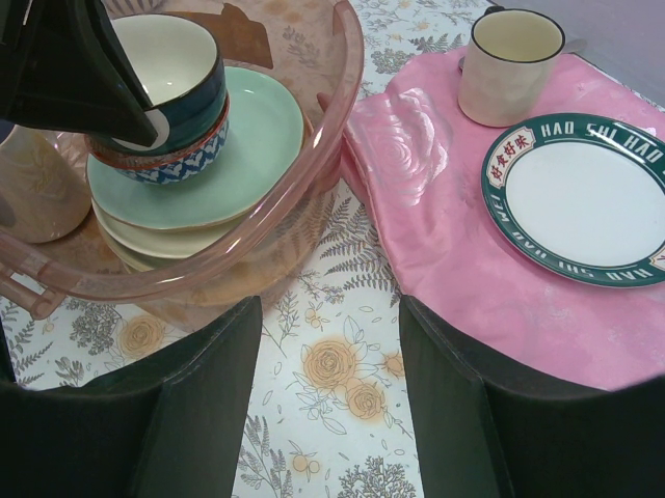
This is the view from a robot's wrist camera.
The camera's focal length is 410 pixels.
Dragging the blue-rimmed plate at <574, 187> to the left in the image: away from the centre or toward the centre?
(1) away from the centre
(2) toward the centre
2
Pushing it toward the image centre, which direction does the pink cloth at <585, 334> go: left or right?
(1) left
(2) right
1
